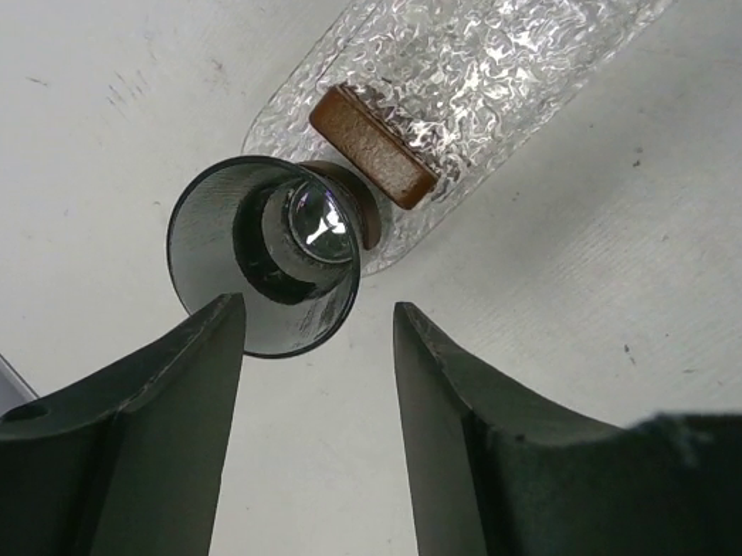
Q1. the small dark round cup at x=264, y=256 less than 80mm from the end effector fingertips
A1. no

